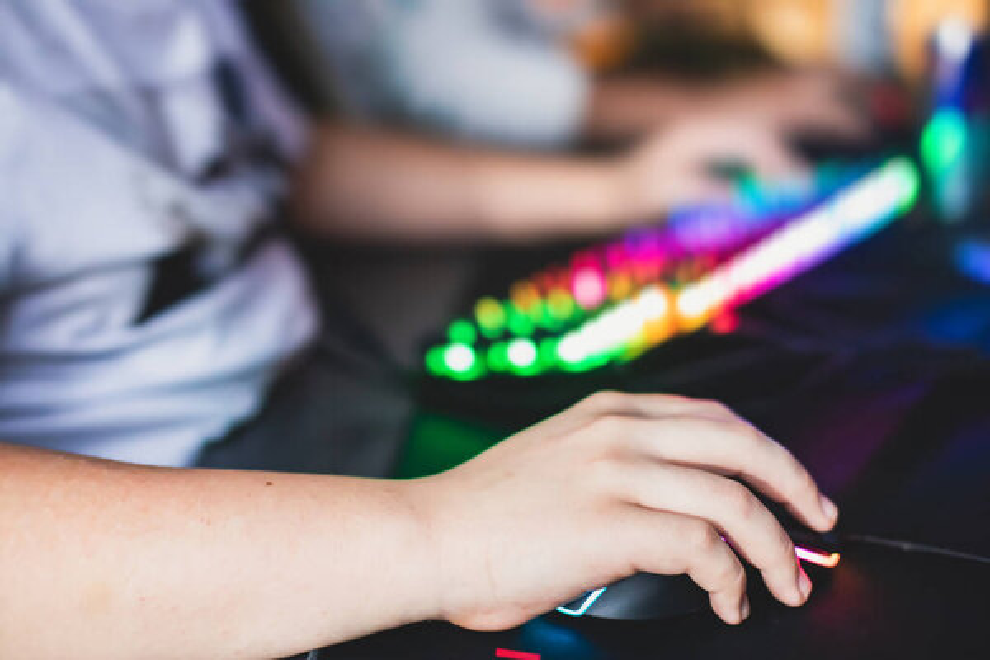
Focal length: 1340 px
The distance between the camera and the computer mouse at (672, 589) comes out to 54.6 cm.
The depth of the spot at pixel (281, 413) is 72.2 cm.
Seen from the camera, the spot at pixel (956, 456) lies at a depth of 60.9 cm.
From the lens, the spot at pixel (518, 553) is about 54.5 cm away.
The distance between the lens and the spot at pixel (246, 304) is 75.6 cm.
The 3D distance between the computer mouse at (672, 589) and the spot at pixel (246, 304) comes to 32.2 cm.
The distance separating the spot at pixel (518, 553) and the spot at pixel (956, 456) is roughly 21.2 cm.
